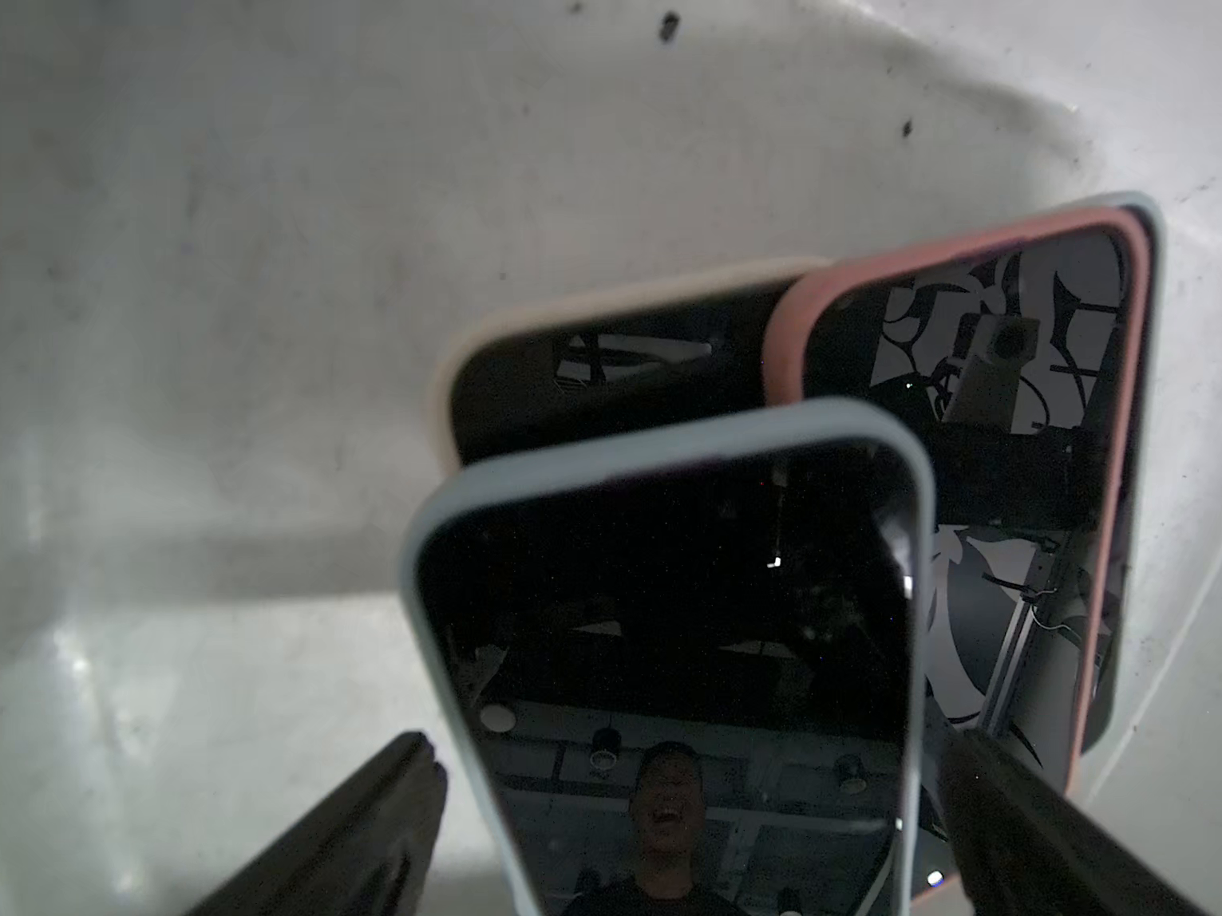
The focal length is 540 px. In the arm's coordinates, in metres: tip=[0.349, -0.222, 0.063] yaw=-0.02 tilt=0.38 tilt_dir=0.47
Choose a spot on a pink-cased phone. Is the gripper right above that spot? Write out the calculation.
Pink-cased phone: pixel (850, 341)
Going straight down, the gripper lands at: (621, 636)
Gap right in the image ~ 0.031 m
Gap up in the image ~ 0.070 m
Image right, in the arm's axes = (cos(yaw), sin(yaw)) = (cos(-0.02), sin(-0.02)) = (1.000, -0.020)
Image up, in the arm's axes = (-sin(yaw), cos(yaw)) = (0.020, 1.000)
Move = gap right * image right + gap up * image up = 0.031 * (1.000, -0.020) + 0.070 * (0.020, 1.000) = (0.032, 0.069) m
Target = tip + move = (0.349, -0.222) + (0.032, 0.069) = (0.381, -0.153) m
Length of the move = sqrt(0.032**2 + 0.069**2) = 0.076 m
Lined up (within 0.02 m)? 0.076 >= 0.02, so no
